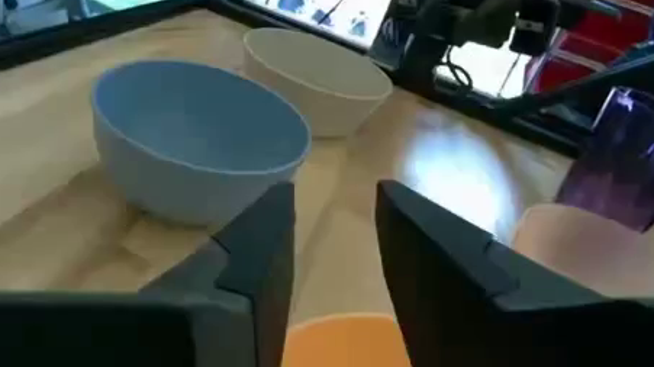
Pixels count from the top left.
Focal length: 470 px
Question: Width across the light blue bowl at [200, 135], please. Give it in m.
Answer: I'd put it at 0.122 m.

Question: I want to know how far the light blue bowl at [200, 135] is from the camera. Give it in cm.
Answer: Roughly 39.3 cm from the viewpoint.

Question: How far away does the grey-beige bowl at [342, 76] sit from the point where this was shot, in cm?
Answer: 59.5 cm or so.

